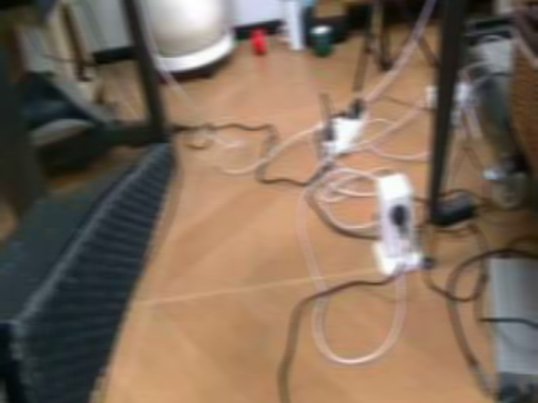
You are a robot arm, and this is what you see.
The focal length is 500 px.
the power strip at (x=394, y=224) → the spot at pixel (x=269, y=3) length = 1.62 metres
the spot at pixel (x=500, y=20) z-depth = 1.75 metres
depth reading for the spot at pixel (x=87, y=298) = 0.11 metres
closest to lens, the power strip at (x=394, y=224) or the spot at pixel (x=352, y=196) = the power strip at (x=394, y=224)
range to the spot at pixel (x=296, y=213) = 1.38 metres
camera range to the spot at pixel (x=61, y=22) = 1.90 metres
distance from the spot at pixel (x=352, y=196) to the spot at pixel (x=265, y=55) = 1.13 metres
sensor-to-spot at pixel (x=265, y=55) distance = 2.37 metres
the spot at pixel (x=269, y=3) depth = 2.48 metres
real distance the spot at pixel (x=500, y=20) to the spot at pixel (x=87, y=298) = 1.95 metres
